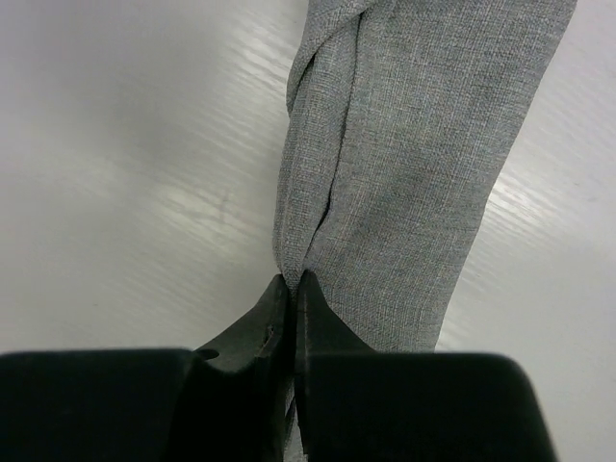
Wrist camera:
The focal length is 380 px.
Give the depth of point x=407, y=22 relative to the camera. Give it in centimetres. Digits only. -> 14.1
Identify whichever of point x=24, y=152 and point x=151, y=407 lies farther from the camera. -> point x=24, y=152
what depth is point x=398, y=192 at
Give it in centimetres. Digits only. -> 14.9
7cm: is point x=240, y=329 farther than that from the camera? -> Yes
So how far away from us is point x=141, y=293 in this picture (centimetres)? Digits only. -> 17.4
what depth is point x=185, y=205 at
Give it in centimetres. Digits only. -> 16.5
